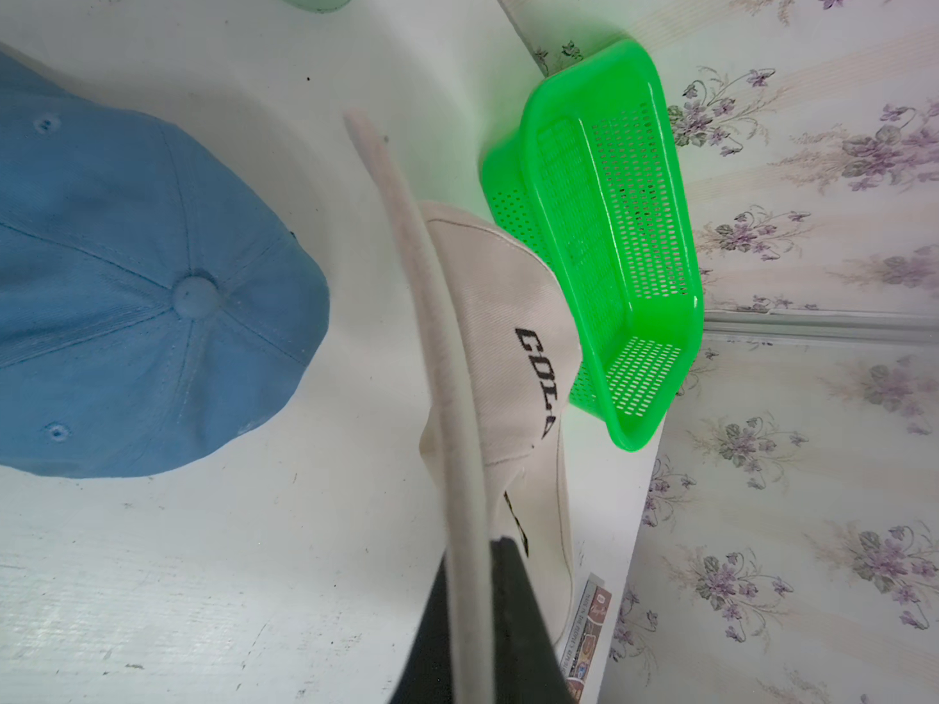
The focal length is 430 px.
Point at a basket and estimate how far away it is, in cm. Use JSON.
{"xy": [580, 179], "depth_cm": 54.9}
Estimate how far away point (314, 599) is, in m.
0.334
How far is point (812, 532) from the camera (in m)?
0.646
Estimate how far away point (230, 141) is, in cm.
28.6
